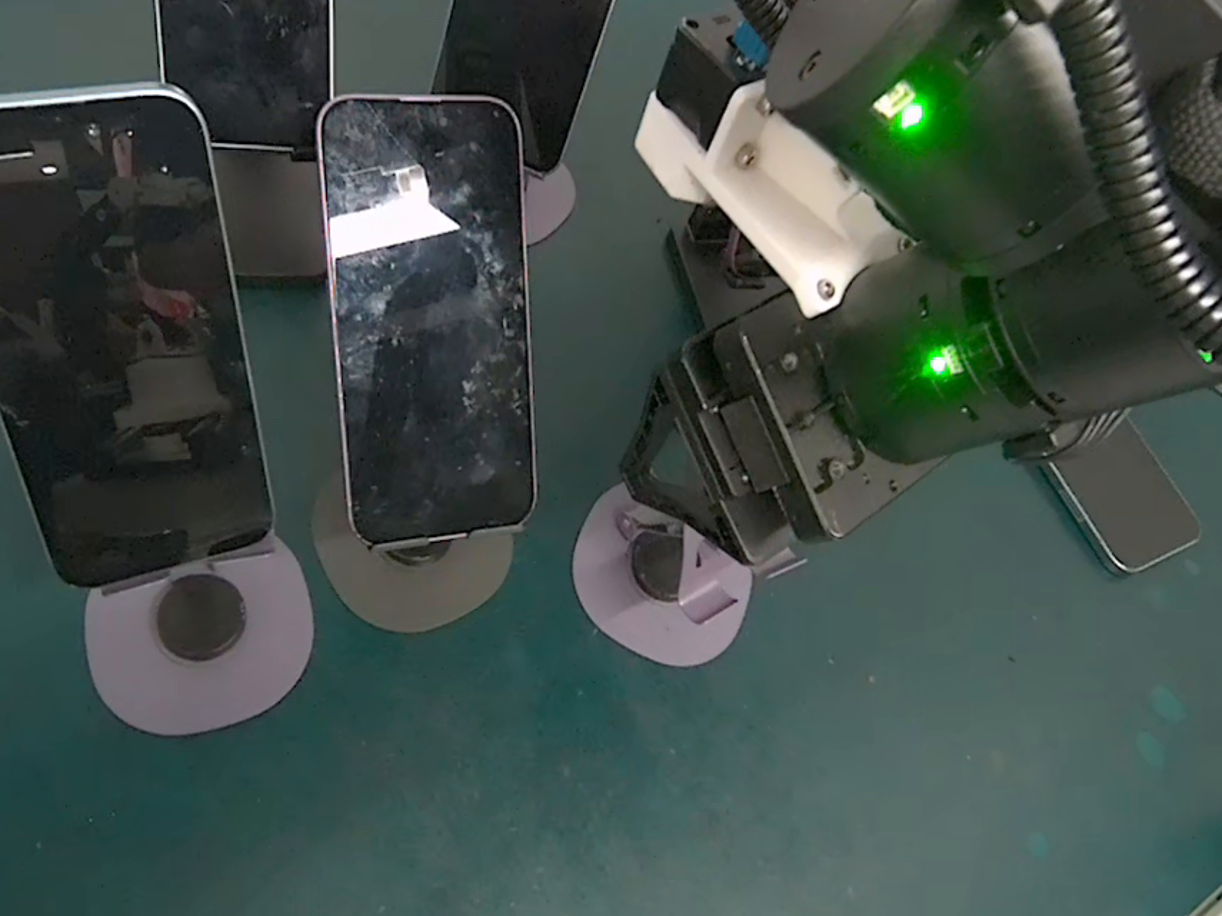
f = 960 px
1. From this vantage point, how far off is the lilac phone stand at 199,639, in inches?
Maybe 14.8 in.
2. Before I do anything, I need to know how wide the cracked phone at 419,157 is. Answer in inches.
Maybe 2.7 in.
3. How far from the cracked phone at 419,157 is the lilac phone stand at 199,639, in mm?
About 192 mm apart.
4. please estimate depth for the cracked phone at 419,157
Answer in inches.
Close to 13.1 in.
